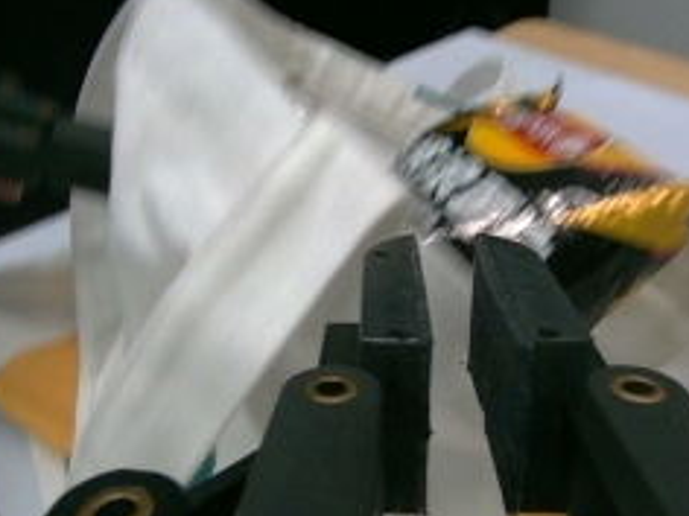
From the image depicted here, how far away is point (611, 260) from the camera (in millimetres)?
210

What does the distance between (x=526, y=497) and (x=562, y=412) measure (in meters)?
0.012

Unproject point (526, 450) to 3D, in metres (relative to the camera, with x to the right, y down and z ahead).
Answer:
(0.022, 0.023, 0.074)

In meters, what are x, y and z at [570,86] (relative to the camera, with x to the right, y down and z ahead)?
(0.182, -0.138, 0.494)

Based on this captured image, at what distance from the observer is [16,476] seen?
29.9 centimetres

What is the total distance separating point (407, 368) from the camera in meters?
0.075

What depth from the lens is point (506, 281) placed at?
0.291 ft

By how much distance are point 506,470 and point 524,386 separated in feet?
0.044

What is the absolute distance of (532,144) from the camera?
0.770 ft

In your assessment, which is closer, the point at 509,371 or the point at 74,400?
the point at 509,371

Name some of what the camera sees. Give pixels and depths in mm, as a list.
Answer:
- chip packet (547,185): 219 mm

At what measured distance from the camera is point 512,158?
231mm

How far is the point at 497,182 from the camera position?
0.739 feet

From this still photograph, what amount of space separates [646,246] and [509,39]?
0.456 metres

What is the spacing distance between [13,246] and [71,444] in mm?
196

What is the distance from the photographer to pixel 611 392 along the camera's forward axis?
0.064 meters

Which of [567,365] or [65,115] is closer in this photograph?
[567,365]

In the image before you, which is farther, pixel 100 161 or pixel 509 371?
pixel 100 161
